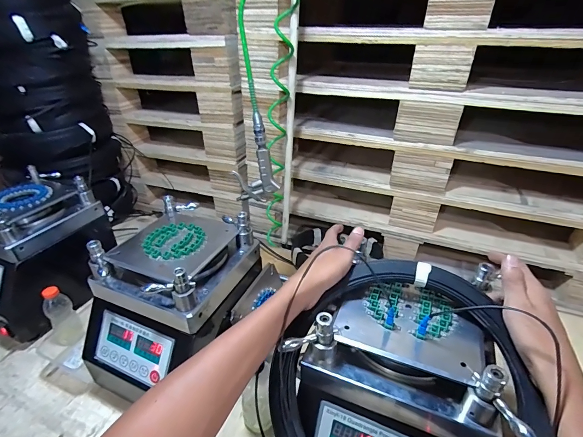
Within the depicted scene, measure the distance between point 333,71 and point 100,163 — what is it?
89.8 centimetres

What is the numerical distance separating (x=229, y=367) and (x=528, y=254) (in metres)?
0.826

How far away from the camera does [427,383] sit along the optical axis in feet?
1.225

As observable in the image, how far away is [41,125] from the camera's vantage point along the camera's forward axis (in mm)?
918

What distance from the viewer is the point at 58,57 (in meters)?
0.925

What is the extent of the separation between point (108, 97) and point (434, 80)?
1036mm

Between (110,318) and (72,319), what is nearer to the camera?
(110,318)

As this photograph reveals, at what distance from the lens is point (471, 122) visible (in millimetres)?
1028

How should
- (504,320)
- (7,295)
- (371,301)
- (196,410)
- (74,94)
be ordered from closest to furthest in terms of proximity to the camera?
(196,410)
(504,320)
(371,301)
(7,295)
(74,94)

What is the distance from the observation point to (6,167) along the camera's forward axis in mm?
1007

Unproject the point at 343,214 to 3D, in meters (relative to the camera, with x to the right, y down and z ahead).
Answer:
(0.160, -0.010, 1.002)

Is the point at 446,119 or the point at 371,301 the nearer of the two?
the point at 371,301

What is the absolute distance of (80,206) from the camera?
0.761 meters

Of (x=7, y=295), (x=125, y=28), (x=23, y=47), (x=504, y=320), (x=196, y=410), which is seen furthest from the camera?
(x=125, y=28)

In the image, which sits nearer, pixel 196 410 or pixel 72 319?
pixel 196 410

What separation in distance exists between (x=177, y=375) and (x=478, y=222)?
3.092ft

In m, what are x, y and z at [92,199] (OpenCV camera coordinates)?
(-0.487, -0.045, 0.782)

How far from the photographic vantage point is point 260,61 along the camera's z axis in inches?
35.20

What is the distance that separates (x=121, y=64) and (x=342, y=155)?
2.742 feet

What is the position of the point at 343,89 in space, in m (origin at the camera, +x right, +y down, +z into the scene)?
(0.129, -0.319, 0.810)

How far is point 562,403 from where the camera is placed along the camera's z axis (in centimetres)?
28.8

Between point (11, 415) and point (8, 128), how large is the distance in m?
0.799

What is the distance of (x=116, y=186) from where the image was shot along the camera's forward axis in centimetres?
117.2
